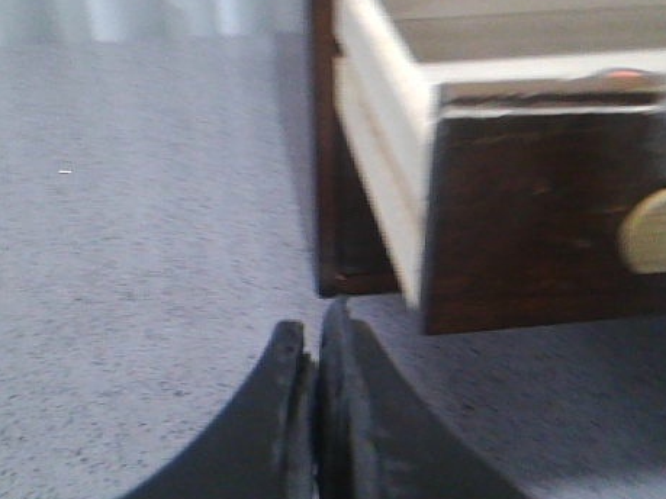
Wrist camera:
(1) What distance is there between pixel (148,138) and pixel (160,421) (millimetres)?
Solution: That's roughly 289 mm.
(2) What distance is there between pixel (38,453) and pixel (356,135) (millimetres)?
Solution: That's roughly 194 mm.
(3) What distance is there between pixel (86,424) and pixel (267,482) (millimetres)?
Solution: That's roughly 281 mm.
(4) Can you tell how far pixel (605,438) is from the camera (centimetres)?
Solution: 31.9 cm or so.
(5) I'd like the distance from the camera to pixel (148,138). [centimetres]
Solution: The camera is 55.5 cm from pixel (148,138).
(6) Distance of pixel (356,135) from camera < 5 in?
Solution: no
